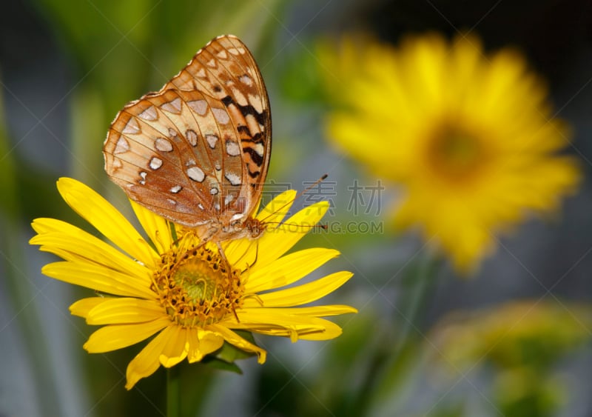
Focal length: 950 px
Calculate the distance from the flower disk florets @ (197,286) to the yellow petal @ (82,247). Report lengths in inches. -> 1.2 in
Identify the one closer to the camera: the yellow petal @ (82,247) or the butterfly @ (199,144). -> the yellow petal
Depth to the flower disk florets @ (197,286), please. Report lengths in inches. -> 7.9 in
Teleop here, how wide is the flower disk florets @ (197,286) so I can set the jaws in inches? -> 0.7 in
